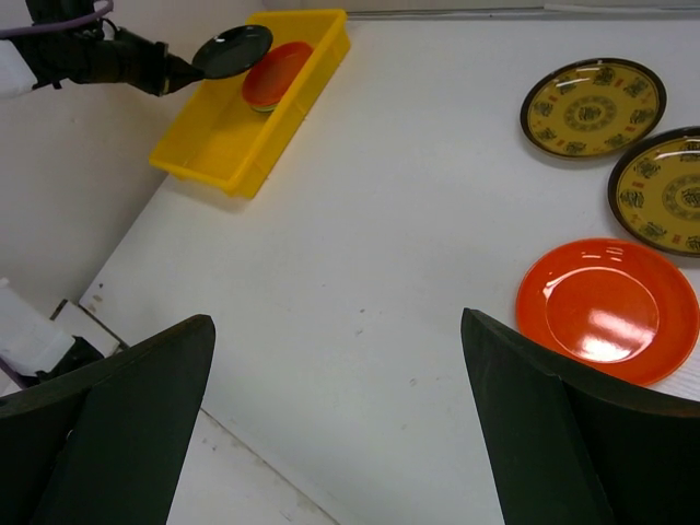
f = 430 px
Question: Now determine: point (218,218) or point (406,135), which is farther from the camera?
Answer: point (218,218)

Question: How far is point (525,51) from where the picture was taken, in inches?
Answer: about 23.4 inches

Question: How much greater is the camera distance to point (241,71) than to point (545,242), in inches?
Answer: about 9.0 inches

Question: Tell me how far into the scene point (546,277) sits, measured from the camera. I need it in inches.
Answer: about 17.5 inches

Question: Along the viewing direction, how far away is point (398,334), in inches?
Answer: about 19.3 inches

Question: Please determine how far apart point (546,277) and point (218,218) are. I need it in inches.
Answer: about 19.9 inches

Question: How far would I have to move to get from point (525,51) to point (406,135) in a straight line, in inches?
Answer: about 7.8 inches

